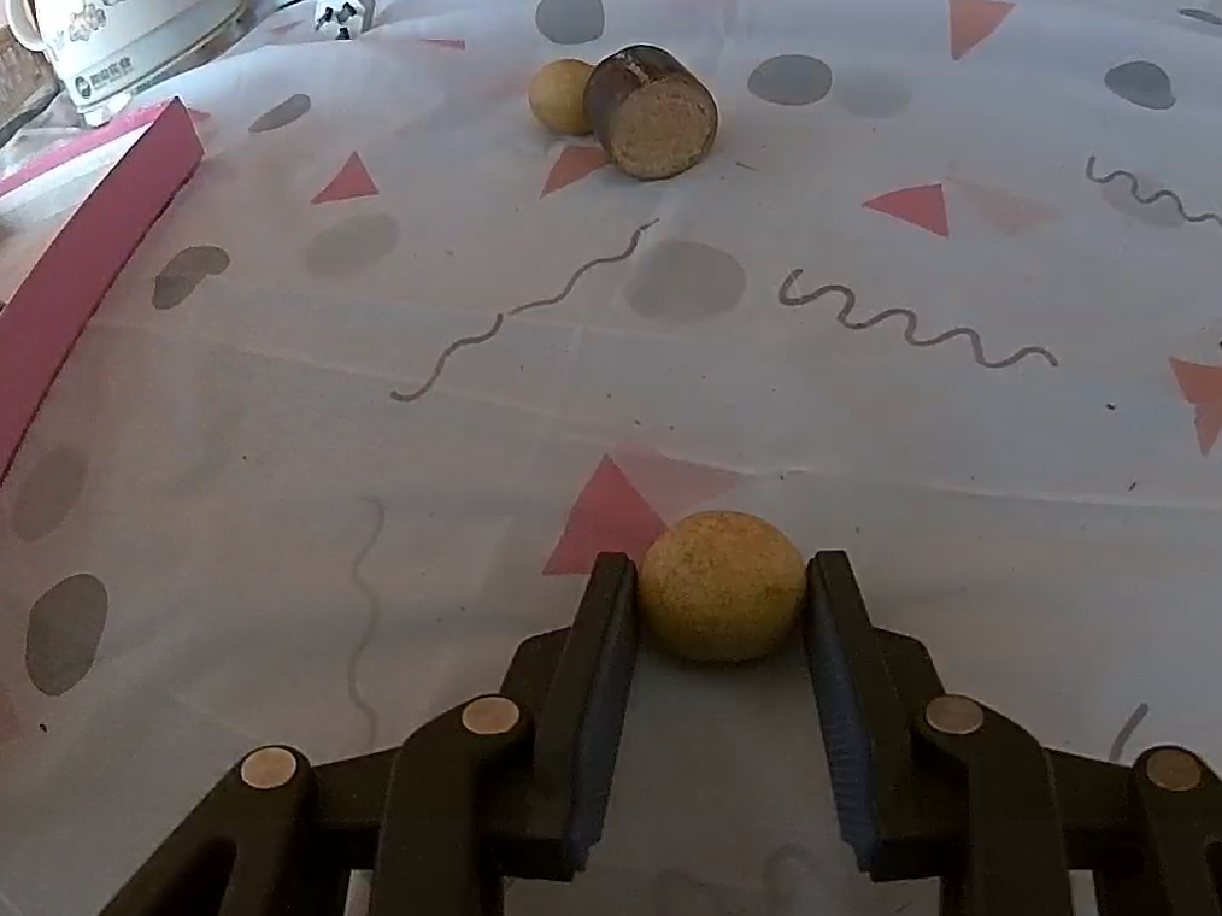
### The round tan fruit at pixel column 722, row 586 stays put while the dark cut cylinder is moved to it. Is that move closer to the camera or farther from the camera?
closer

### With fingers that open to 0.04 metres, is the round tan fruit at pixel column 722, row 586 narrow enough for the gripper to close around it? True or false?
True.

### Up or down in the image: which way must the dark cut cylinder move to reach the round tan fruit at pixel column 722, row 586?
down

